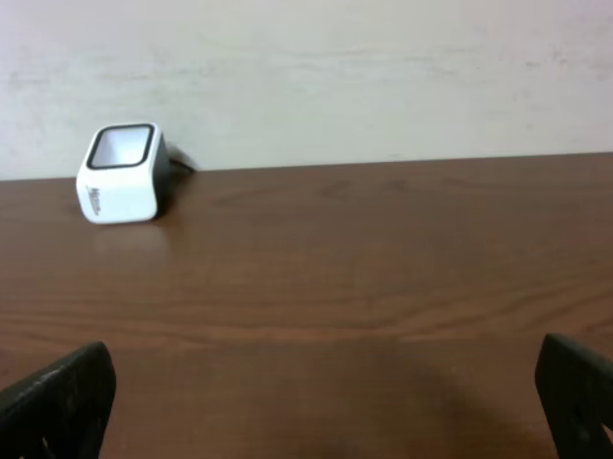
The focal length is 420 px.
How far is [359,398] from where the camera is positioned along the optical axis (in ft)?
0.901

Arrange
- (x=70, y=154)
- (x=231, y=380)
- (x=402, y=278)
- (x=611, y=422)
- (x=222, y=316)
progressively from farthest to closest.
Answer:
(x=70, y=154) → (x=402, y=278) → (x=222, y=316) → (x=231, y=380) → (x=611, y=422)

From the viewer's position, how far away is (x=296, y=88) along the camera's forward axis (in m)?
0.565

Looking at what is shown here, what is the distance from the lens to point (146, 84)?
0.567m

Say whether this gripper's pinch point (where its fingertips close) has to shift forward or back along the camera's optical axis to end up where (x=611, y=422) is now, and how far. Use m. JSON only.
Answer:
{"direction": "back", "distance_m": 0.024}

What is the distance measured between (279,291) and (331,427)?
0.469 feet

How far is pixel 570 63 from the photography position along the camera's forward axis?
0.539 meters

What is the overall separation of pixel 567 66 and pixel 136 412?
0.634m

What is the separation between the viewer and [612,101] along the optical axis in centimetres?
56.3

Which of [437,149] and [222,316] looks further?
[437,149]

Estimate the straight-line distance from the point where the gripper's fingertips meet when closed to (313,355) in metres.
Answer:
0.223

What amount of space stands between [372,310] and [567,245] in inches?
8.65

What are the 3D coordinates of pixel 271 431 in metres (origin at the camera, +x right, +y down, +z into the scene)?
(-0.022, 0.126, 0.259)

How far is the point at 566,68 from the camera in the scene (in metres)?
0.543

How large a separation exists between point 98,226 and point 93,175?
63 mm

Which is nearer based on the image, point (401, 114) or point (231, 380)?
point (231, 380)

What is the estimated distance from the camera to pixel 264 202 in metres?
0.531

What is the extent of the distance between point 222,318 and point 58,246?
248mm

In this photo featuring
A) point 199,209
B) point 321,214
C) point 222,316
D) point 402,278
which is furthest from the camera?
point 199,209

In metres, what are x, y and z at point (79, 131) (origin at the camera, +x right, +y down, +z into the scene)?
(-0.327, -0.141, 0.603)

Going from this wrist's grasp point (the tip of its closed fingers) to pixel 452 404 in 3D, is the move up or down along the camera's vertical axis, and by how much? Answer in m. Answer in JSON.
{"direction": "down", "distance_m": 0.079}

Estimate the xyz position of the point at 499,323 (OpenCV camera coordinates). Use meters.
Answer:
(0.153, 0.074, 0.323)

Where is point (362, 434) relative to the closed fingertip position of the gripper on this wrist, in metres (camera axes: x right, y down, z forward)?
(0.032, 0.091, 0.158)

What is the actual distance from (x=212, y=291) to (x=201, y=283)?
0.059 feet

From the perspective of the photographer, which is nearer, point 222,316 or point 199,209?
point 222,316

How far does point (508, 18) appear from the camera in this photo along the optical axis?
1.687 feet

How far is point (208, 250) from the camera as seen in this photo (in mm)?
442
